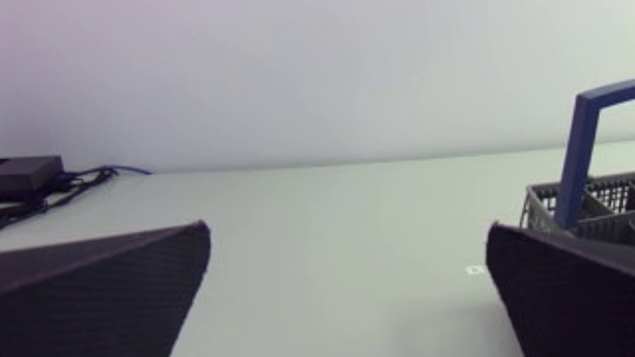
(1) Estimate the distance from the camera to the spot at pixel (334,252).
1) 51 cm
2) 11 cm
3) 23 cm
Solution: 1
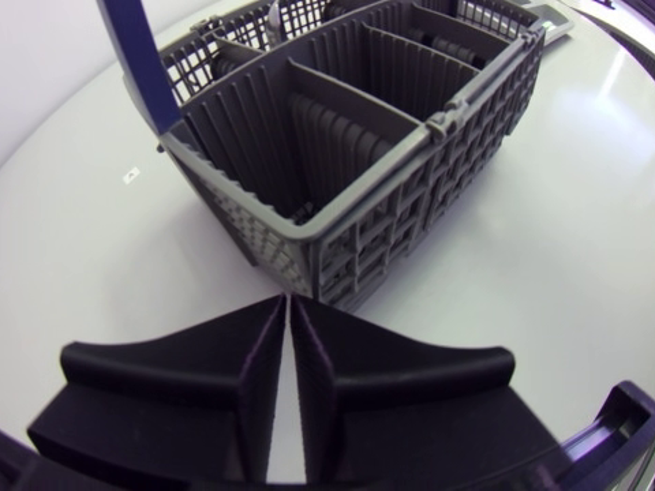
(2) Estimate the distance from the camera to the spot at pixel (294,411).
1) 15 cm
2) 25 cm
Solution: 1
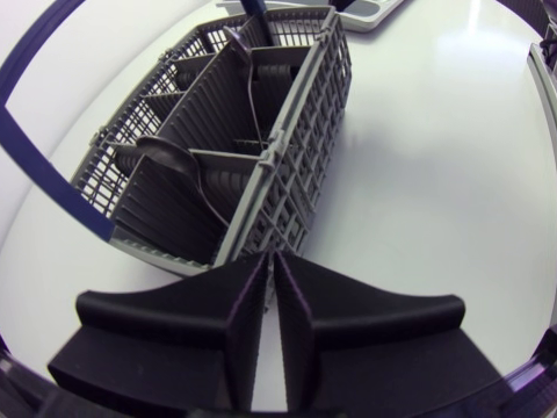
(3) Estimate the distance from the camera to the spot at pixel (158,243).
1) 12 cm
2) 48 cm
3) 30 cm
4) 19 cm
Solution: 4
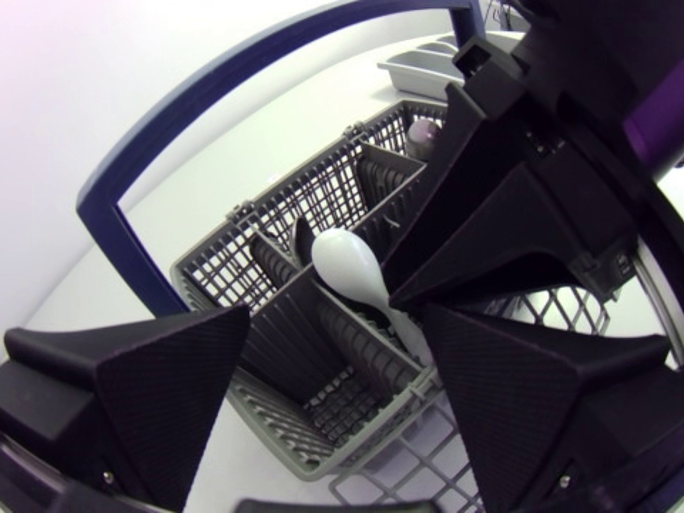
(4) Estimate the distance from the camera to the spot at pixel (466,26).
1) 13 cm
2) 27 cm
Solution: 1
